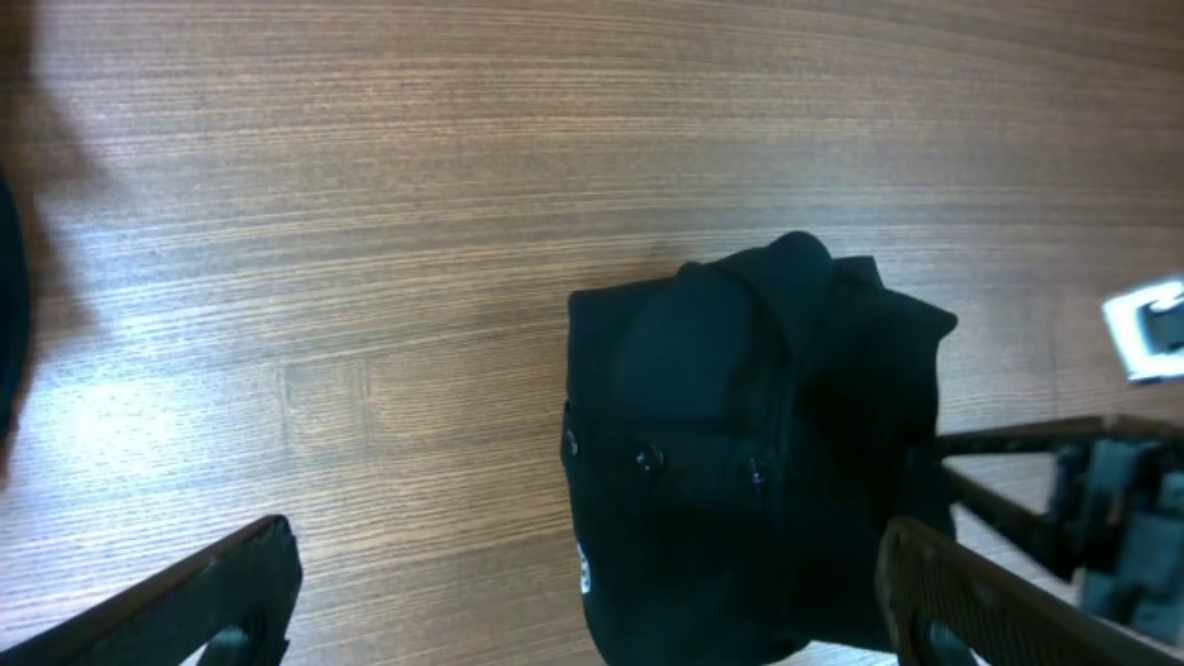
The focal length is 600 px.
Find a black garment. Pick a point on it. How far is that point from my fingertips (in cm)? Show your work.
Where the fingertips would meet: pixel (586, 547), depth ~ 9.5 cm
Black garment: pixel (750, 415), depth ~ 25.8 cm
Ahead = object depth - fingertip depth = 25.8 - 9.5 = 16.3 cm
Right of the fingertips ~ 6.8 cm
Down from the fingertips ~ 0.1 cm
Distance = sqrt(ahead**2 + right**2 + down**2) = sqrt(16.3**2 + 6.8**2 + 0.1**2) = 17.7 cm
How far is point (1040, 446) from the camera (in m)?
0.25
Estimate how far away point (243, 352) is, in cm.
27.7
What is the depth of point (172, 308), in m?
0.27
